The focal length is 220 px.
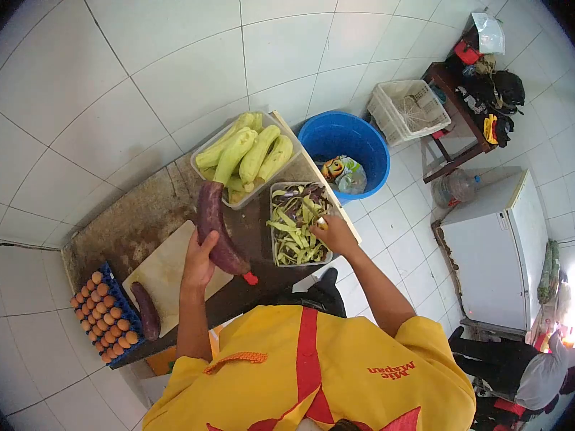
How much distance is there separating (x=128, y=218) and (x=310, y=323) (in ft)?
2.127

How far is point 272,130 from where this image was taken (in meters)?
0.591

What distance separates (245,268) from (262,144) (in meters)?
0.313

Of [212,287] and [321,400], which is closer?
[321,400]

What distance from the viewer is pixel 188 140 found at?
716 mm

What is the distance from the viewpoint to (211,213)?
1.257 ft

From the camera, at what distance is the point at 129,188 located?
63.1 centimetres

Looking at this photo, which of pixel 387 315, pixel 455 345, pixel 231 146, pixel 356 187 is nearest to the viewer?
pixel 387 315

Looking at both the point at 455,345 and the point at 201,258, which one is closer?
the point at 201,258

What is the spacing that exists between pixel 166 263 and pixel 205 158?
332mm

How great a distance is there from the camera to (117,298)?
0.504m

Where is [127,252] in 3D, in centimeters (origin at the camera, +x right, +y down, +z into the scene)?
(-51.9, 11.7, 57.3)

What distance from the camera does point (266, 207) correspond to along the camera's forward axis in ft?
2.180

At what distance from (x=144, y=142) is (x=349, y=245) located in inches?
25.66

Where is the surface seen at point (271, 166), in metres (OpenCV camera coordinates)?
(-0.042, -0.127, 0.564)

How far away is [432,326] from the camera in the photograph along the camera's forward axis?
1.047 ft

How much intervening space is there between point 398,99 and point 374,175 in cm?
56.0

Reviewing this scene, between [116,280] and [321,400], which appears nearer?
[321,400]

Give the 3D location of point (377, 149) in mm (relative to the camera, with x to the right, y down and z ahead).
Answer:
(488, -356, 1086)

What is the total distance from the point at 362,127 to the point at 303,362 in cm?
116.5

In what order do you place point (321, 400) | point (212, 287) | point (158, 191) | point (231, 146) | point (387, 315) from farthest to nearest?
point (158, 191), point (212, 287), point (231, 146), point (387, 315), point (321, 400)

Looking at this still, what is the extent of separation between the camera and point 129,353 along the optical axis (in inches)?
18.27

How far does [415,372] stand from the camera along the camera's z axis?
0.651ft
